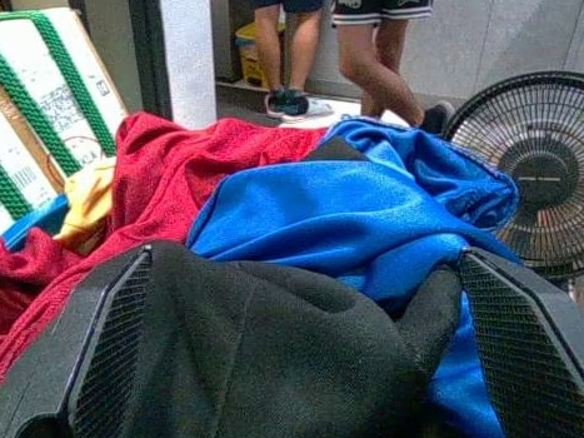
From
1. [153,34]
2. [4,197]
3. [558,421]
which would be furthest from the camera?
[153,34]

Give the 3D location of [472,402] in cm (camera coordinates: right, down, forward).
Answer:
(4.8, 4.9, 14.2)

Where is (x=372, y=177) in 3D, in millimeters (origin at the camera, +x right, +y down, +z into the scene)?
(30, -16, 193)

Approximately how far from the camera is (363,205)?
0.183 m

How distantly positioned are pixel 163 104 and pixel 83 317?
1.116 m

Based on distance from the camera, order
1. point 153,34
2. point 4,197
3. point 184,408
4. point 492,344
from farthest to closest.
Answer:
point 153,34 → point 4,197 → point 184,408 → point 492,344

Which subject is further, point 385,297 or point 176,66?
point 176,66

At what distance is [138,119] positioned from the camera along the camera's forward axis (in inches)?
14.95

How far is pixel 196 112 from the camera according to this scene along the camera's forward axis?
49.98 inches

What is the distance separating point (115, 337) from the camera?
0.084 meters

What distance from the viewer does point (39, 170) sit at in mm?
362

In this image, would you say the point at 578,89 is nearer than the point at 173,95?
Yes

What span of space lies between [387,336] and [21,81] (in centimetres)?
35.7

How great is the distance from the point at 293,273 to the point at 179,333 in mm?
35

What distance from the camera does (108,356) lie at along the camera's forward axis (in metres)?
0.080

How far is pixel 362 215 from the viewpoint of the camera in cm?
16.3

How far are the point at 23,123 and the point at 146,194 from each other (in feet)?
0.366

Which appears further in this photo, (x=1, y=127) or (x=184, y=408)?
(x=1, y=127)

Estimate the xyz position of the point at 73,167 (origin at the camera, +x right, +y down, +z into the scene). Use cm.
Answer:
(-17.3, -4.1, 38.8)

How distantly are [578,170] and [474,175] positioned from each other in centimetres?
63.0

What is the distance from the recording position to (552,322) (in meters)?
0.083

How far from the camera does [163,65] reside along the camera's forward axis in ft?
3.618

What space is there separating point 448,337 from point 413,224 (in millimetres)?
40
